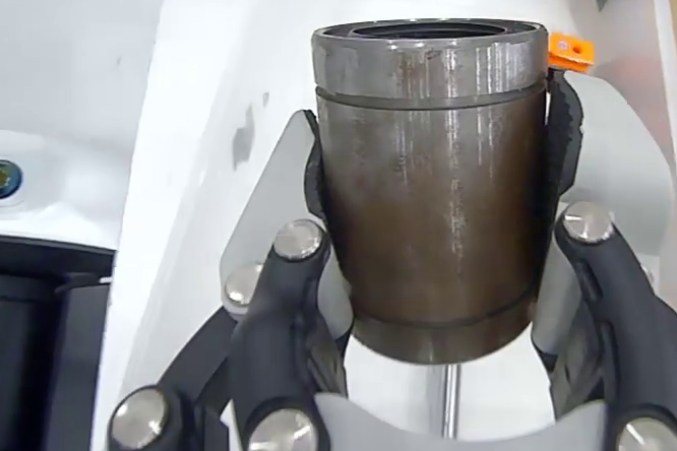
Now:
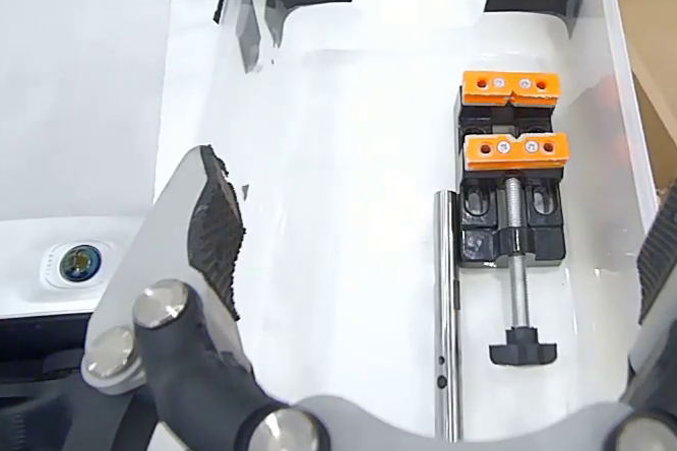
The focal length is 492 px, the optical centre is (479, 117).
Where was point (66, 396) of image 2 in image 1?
out of view
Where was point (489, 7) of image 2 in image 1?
out of view
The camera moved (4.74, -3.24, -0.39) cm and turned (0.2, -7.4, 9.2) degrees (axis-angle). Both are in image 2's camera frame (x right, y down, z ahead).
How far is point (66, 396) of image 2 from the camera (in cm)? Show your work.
Match in image 1: out of view, so can't triangulate
Depth ~ 59.9 cm
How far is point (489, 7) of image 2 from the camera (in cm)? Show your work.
Match in image 1: out of view, so can't triangulate
Depth ~ 30.8 cm
